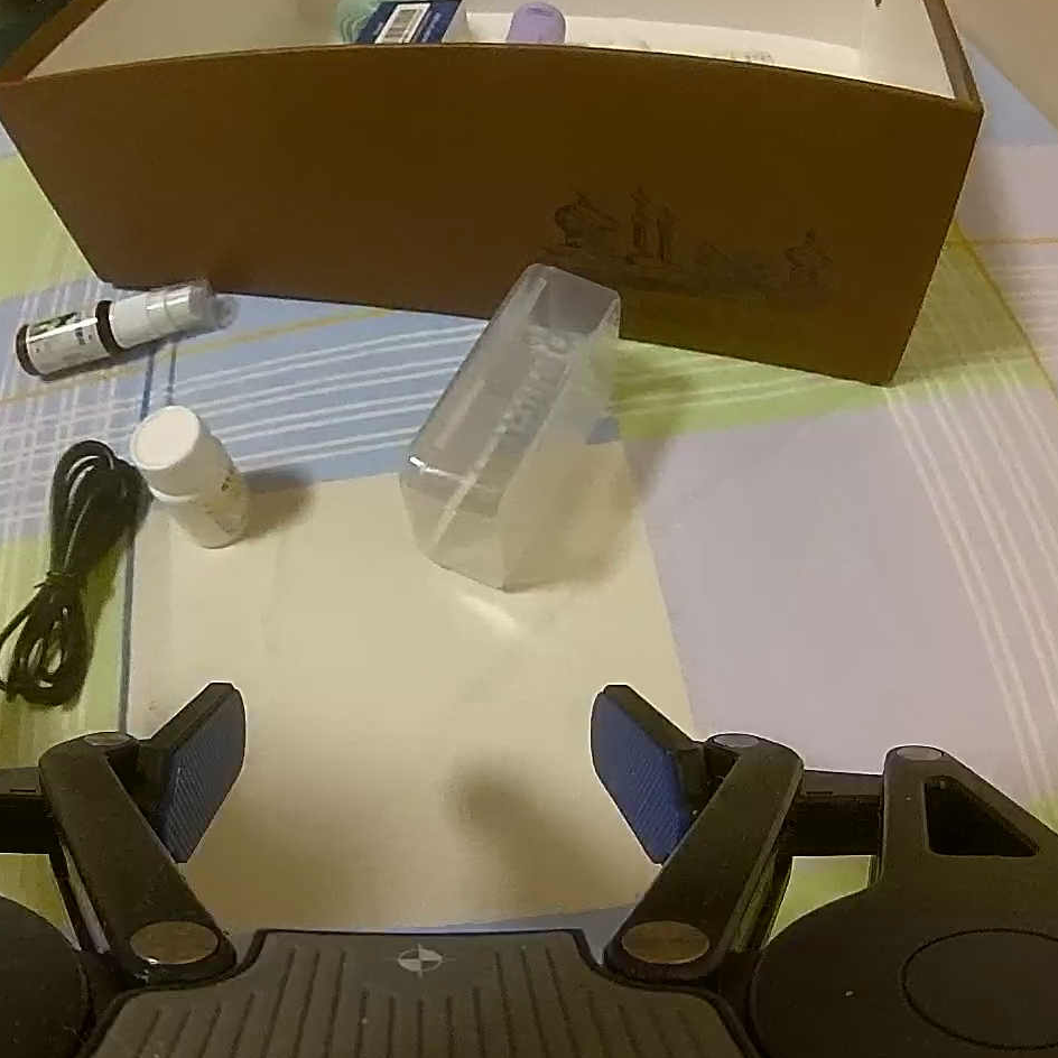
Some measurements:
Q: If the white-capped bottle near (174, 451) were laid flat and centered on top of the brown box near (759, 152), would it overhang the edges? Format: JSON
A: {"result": "no"}
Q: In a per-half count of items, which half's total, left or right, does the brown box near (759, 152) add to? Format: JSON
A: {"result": "right"}
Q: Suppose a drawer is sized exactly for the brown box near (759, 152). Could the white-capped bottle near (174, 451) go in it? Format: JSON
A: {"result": "yes"}
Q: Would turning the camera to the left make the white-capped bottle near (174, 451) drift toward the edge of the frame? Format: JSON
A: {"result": "no"}
